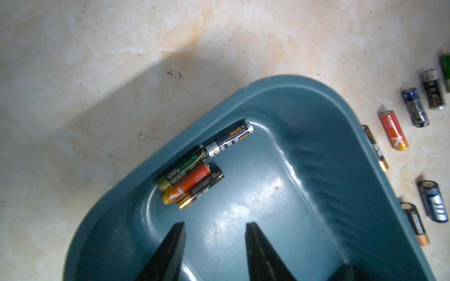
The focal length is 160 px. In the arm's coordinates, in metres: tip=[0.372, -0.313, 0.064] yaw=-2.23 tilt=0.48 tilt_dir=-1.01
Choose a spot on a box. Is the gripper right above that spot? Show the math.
Box: at (316, 194)
Spot straight below the gripper: (211, 201)
Offset right in the image ≈ 0.103 m
Offset up in the image ≈ 0.000 m
Image right, in the arm's axes = (cos(yaw), sin(yaw)) = (cos(-2.23), sin(-2.23)) = (-0.612, -0.790)
Image up, in the arm's axes = (-sin(yaw), cos(yaw)) = (0.790, -0.612)
Move = offset right × image right + offset up × image up = 0.103 × (-0.612, -0.790) + 0.000 × (0.790, -0.612) = (-0.063, -0.081) m
Target = tip + move = (0.372, -0.313) + (-0.063, -0.081) = (0.309, -0.394) m
Length of the move = √((-0.063)² + (-0.081)²) = 0.103 m
Lined up (within 0.02 m)? 0.103 ≥ 0.02, so no
